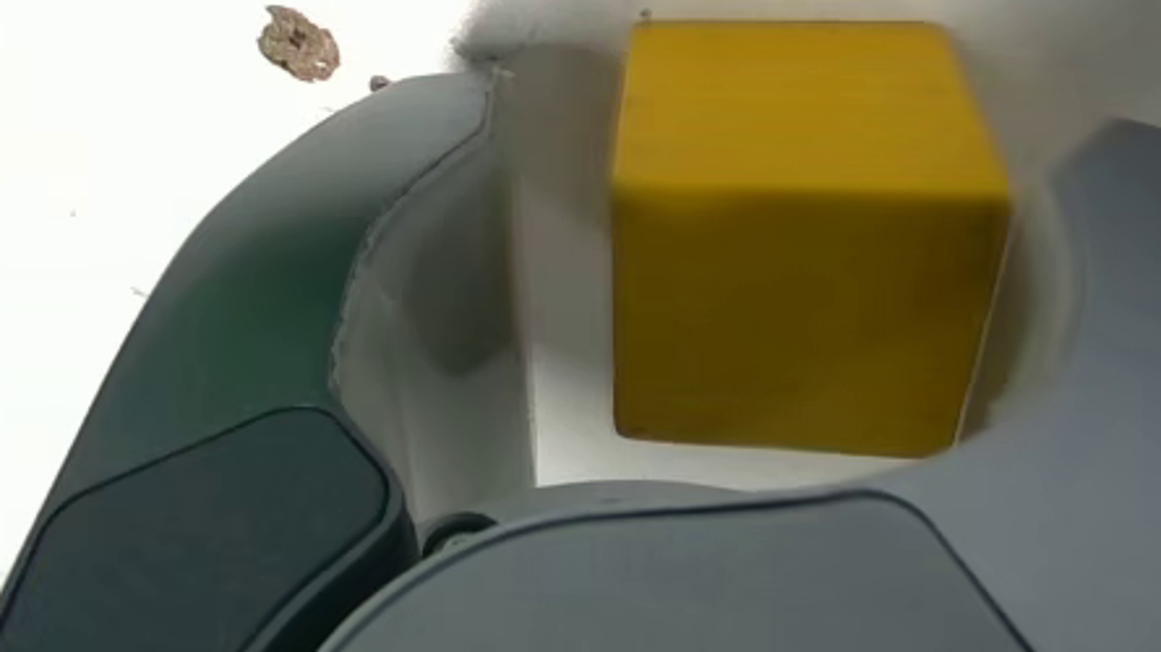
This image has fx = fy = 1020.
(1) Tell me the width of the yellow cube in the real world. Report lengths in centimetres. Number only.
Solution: 3.8
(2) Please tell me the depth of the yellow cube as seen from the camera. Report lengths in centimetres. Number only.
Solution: 10.0
